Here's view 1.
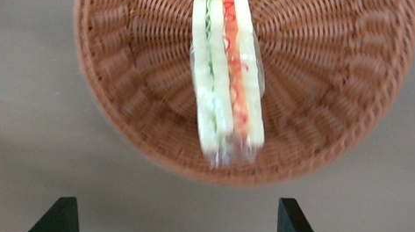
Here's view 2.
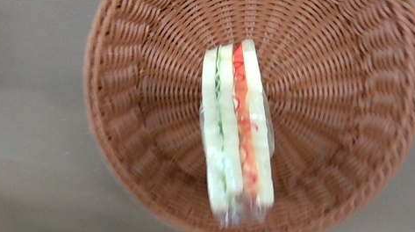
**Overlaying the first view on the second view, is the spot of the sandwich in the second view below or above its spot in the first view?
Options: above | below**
below

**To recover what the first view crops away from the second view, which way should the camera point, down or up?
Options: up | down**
up

